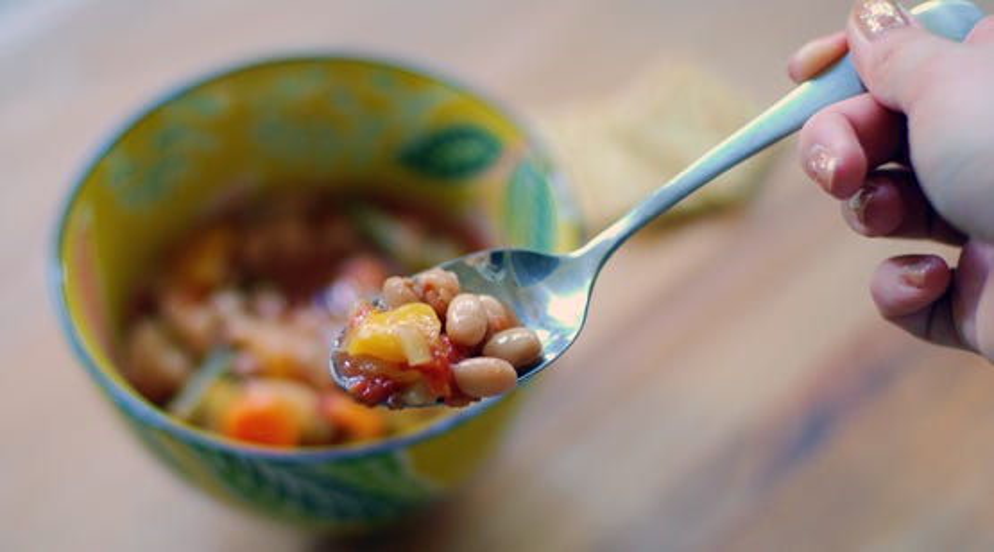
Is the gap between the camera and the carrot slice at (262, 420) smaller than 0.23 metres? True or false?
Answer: false
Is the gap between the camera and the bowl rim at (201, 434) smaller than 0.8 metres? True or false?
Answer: true
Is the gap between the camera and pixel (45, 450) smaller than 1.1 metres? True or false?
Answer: true
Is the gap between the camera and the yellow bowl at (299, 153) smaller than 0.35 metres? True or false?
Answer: false
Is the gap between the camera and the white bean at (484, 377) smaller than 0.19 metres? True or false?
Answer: false
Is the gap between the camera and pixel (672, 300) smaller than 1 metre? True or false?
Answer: true
